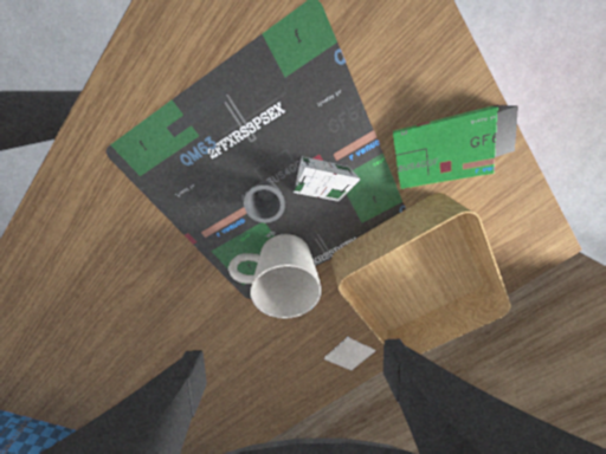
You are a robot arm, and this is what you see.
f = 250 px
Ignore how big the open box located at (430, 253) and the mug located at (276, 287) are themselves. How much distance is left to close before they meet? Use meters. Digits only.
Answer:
0.031
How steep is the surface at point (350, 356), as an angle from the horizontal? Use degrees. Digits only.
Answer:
0
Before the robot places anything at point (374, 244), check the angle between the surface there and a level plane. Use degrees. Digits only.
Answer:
90
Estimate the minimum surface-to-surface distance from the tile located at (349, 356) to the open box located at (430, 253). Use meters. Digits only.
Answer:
0.055
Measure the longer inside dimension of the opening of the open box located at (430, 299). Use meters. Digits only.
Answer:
0.226
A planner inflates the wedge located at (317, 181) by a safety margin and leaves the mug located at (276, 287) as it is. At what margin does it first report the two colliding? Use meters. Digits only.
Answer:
0.066
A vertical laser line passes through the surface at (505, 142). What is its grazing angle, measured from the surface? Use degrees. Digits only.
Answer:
90
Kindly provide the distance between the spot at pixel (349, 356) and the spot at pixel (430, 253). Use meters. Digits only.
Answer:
0.275
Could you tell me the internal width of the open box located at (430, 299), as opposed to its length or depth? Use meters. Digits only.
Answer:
0.197
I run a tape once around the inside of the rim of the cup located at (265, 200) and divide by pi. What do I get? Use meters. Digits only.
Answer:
0.039
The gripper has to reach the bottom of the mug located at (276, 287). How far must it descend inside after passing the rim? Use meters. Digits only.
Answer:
0.079
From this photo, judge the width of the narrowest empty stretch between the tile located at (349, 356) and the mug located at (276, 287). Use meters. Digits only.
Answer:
0.194
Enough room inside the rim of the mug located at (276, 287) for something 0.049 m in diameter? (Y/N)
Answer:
Y
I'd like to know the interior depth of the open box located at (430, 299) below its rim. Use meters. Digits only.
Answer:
0.062
